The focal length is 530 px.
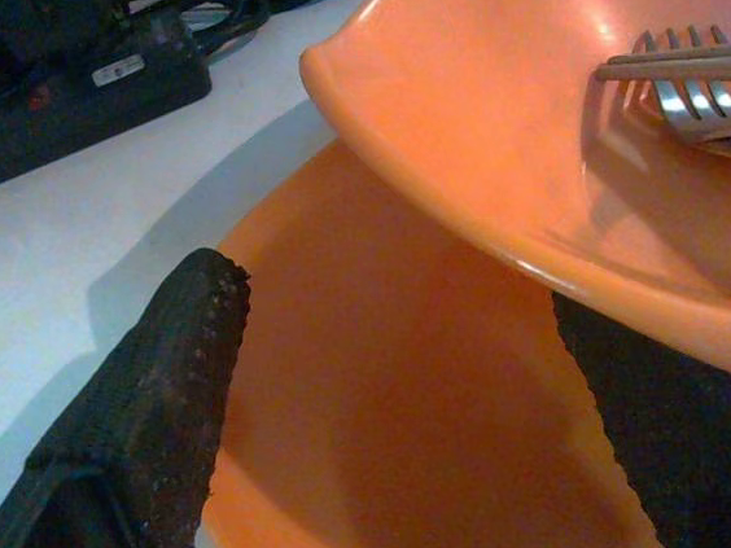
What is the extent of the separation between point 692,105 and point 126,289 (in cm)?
17.2

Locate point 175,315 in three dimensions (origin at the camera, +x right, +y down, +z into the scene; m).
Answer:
(-0.028, 0.006, 0.076)

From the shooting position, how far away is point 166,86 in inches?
9.76

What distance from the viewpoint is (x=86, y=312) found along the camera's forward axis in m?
0.17

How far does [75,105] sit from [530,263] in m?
0.25

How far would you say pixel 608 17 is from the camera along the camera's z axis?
0.457 ft

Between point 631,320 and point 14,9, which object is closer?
point 631,320

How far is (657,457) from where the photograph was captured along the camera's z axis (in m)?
0.07

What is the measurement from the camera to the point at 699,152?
129 millimetres

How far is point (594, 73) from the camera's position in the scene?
0.448 ft

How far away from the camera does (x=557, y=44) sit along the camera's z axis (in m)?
0.13

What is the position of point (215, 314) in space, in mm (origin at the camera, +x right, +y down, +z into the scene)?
(-23, 6, 82)

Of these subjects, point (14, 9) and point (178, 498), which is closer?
point (178, 498)

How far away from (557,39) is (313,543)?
12.9 cm

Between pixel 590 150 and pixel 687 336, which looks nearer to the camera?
pixel 687 336

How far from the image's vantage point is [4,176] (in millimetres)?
248

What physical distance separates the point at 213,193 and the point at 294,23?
0.455 feet

